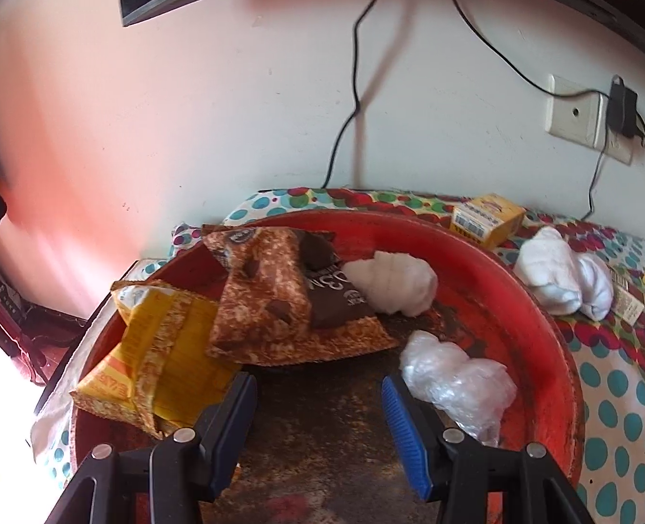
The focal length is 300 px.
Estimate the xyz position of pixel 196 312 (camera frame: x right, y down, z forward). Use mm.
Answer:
(-79, 30, 170)

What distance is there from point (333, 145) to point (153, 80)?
12.24 inches

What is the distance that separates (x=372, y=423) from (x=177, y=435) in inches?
4.73

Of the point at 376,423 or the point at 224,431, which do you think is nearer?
the point at 224,431

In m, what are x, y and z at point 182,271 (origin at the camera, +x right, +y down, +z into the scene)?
(-0.124, 0.006, 0.240)

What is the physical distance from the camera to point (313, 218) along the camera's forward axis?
0.901ft

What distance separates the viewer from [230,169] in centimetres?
43.0

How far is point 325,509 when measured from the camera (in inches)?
4.38

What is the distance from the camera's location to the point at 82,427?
0.370 feet

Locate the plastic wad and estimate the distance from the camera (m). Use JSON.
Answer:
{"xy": [458, 383], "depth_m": 0.128}

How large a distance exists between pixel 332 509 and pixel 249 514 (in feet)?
0.148

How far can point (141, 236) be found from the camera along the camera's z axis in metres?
0.563

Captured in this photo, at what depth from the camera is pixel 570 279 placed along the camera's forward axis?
168 millimetres

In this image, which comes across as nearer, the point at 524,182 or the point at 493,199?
the point at 493,199

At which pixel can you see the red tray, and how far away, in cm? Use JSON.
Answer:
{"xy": [539, 304], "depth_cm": 16.2}

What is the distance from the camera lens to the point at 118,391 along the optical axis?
0.111 metres

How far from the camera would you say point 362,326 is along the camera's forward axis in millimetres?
188

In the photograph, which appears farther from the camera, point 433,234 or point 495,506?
point 433,234

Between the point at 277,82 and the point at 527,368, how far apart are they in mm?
408
